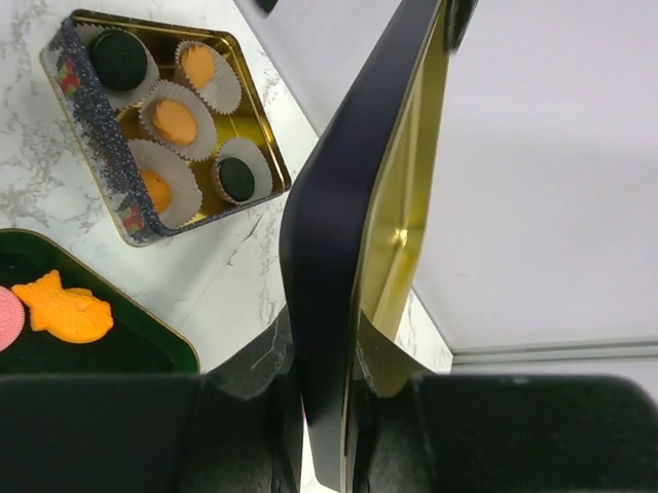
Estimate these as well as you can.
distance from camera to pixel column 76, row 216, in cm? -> 30.1
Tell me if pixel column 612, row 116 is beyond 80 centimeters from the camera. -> No
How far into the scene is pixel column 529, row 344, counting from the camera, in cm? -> 76.1
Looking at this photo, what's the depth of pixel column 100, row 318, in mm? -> 279
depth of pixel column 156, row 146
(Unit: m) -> 0.332
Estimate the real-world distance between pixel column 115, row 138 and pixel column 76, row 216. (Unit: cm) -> 6.8
